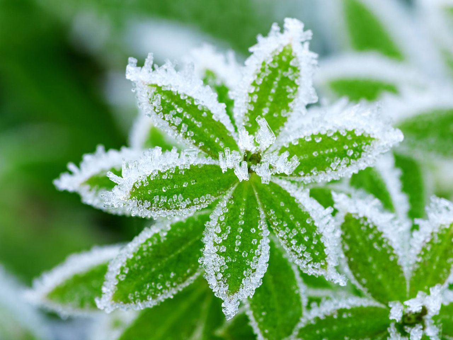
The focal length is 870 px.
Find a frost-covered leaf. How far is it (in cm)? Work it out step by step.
Pixel: (236, 247)
Edges: (229, 318), (244, 181)
Size in the image = √((244 - 229)² + (318 - 181)²) = 138 px
Physical size ≈ 2.0 cm
Depth = focal length × physical size / size in the image = 870 × 2.0 / 138 = 12.6 cm
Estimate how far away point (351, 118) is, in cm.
13.1
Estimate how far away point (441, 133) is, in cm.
16.8
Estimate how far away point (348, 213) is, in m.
0.136
